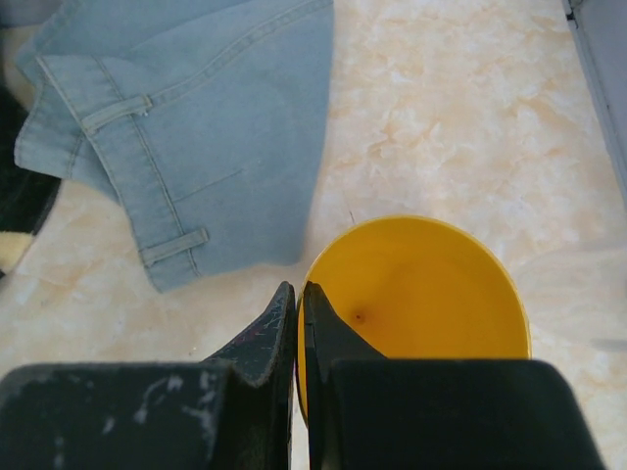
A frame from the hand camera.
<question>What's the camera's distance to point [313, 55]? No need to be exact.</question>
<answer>13 inches.</answer>
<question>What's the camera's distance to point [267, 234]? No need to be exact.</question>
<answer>13 inches.</answer>
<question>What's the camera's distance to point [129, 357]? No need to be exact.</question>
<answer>13 inches.</answer>
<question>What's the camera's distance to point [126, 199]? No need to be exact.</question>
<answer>13 inches.</answer>
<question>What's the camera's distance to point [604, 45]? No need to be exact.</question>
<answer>17 inches.</answer>
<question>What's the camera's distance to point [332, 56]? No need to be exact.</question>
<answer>15 inches.</answer>
